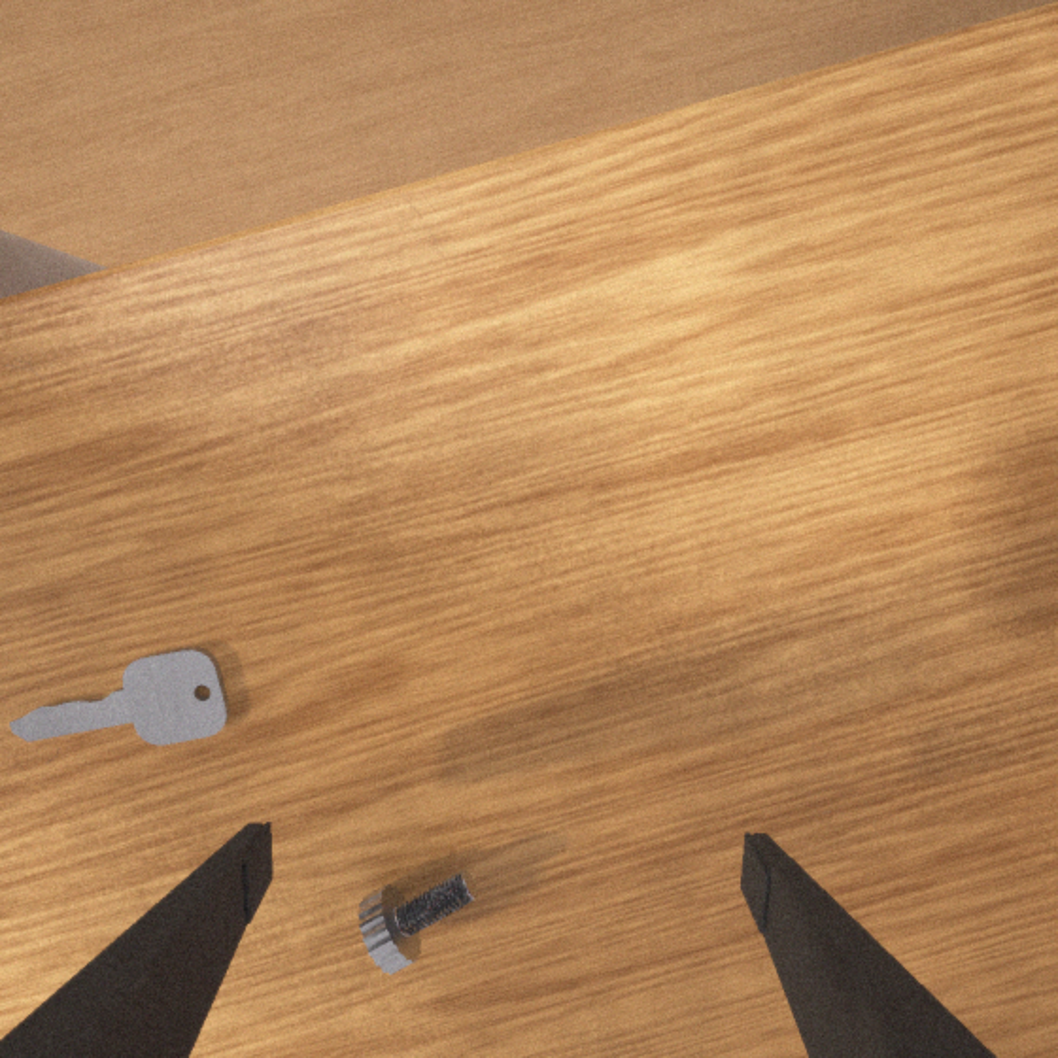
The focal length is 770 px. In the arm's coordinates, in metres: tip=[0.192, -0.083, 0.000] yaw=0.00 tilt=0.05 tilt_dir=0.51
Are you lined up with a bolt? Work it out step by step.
Bolt: pixel (403, 919)
Going straight down, the gripper lands at: (506, 801)
Error right in the image ≈ -0.025 m
Error up in the image ≈ -0.025 m
Image right, in the arm's axes = (cos(yaw), sin(yaw)) = (cos(0.00), sin(0.00)) = (1.000, 0.000)
Image up, in the arm's axes = (-sin(yaw), cos(yaw)) = (0.000, 1.000)
Move = error right × image right + error up × image up = -0.025 × (1.000, 0.000) + (-0.025) × (0.000, 1.000) = (-0.025, -0.025) m
Goal = tip + move = (0.192, -0.083) + (-0.025, -0.025) = (0.167, -0.108) m
Distance to move = √((-0.025)² + (-0.025)²) = 0.035 m
Lined up (within 0.02 m)? 0.035 ≥ 0.02, so no
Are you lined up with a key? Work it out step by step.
Key: pixel (144, 701)
Going straight down, the gripper lands at: (506, 801)
Error right in the image ≈ -0.088 m
Error up in the image ≈ 0.027 m
Image right, in the arm's axes = (cos(yaw), sin(yaw)) = (cos(0.00), sin(0.00)) = (1.000, 0.000)
Image up, in the arm's axes = (-sin(yaw), cos(yaw)) = (0.000, 1.000)
Move = error right × image right + error up × image up = -0.088 × (1.000, 0.000) + 0.027 × (0.000, 1.000) = (-0.088, 0.027) m
Goal = tip + move = (0.192, -0.083) + (-0.088, 0.027) = (0.104, -0.056) m
Distance to move = √((-0.088)² + 0.027²) = 0.092 m
Lined up (within 0.02 m)? 0.092 ≥ 0.02, so no
